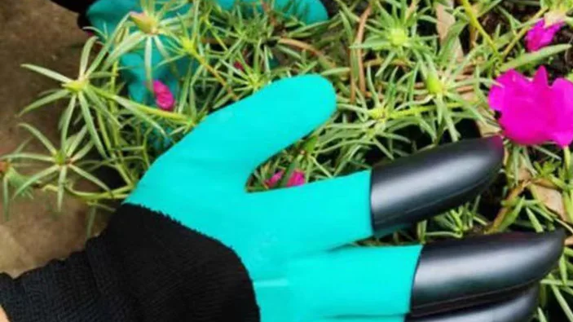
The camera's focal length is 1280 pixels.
Q1. Tell me the distance between the camera and the teal rubber glove at (336,278).
A1. 23.3 inches.

Q2. Please tell me the depth of the glove finger at (422,275) as seen from the camera.
A2. 22.7 inches.

Q3. What's the depth of the black plastic claw at (482,269) in this frame?
A3. 22.6 inches.

Q4. is the camera less than 40 inches away from pixel (145,319)
Write 1 for yes and 0 for no.
A4. 1

Q5. Distance of the glove finger at (422,275) relative to the black plastic claw at (482,269)?
A5. 1.1 inches.

